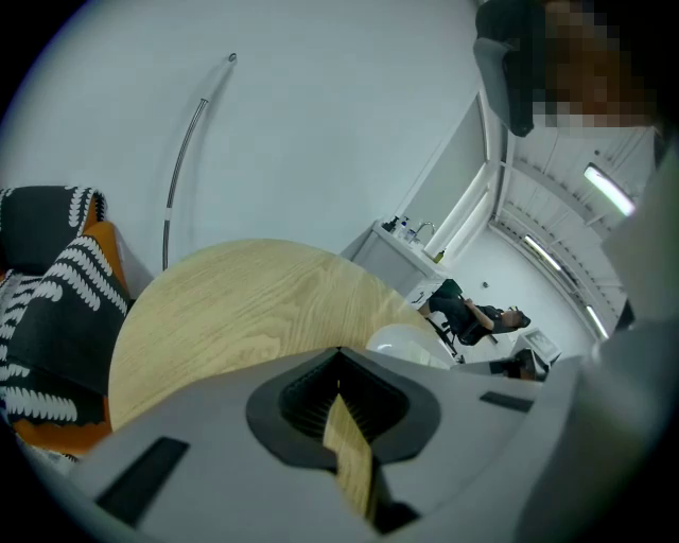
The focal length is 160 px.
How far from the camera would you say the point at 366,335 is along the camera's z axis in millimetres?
274

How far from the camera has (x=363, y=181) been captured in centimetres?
76.1

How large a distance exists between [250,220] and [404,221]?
2.824ft

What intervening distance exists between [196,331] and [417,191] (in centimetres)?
131.4

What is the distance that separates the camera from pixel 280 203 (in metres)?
0.622

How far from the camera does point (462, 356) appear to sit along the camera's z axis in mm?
1961

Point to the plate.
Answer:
[398,343]

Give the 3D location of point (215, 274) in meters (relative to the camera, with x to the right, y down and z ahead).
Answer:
(-0.196, 0.004, 0.215)

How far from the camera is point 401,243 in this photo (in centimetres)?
88.9

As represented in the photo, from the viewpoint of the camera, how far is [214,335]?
0.151 meters

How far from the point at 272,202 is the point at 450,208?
7.368 ft

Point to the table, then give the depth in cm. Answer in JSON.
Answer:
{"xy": [245, 309], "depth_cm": 20.1}

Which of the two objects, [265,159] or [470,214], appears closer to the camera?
[265,159]

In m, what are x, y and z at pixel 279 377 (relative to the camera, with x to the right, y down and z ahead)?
(-0.030, 0.052, 0.068)

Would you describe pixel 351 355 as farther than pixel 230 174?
No

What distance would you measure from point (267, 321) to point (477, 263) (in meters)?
5.524

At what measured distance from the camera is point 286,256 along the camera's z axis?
355 mm

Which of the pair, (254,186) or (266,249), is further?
(254,186)

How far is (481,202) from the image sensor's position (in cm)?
260.7
